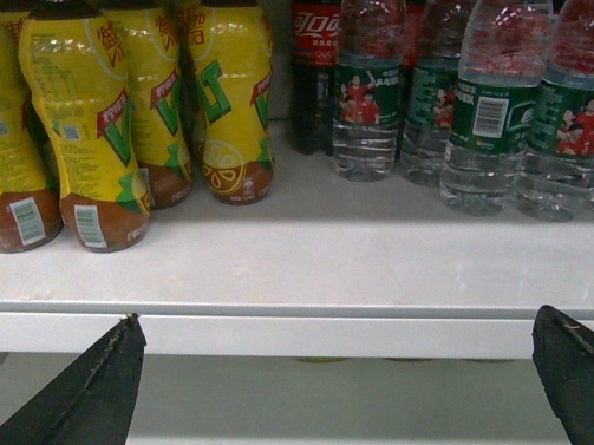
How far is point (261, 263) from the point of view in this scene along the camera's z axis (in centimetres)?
36.2

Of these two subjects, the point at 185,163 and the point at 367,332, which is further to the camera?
the point at 185,163

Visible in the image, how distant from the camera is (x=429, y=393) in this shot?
0.562m

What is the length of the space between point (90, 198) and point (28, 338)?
0.104 meters

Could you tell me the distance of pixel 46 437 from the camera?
6.6 centimetres

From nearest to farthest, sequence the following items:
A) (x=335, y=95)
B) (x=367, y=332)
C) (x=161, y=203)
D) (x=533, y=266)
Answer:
1. (x=367, y=332)
2. (x=533, y=266)
3. (x=161, y=203)
4. (x=335, y=95)

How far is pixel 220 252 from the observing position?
14.78 inches

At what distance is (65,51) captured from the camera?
29.3 cm

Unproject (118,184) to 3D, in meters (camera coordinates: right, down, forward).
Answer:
(-0.131, -0.028, 0.348)

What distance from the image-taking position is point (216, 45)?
364mm

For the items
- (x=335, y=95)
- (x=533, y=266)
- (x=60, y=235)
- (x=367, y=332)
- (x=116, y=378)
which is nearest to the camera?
(x=116, y=378)

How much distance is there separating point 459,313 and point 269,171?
0.209 m

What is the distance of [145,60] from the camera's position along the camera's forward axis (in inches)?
14.39

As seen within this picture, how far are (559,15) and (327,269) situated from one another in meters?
0.261

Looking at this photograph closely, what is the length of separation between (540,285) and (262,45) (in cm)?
27.7

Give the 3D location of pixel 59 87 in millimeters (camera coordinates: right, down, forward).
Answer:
(-151, -86, 301)

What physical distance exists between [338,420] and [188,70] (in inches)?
15.72

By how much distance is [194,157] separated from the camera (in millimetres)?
461

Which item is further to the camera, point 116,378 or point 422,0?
point 422,0

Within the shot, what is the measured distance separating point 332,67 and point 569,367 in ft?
1.422

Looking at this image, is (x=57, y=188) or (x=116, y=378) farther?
(x=57, y=188)

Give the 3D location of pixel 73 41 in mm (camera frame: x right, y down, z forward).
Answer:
(-138, -112, 293)

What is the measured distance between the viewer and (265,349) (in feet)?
1.053
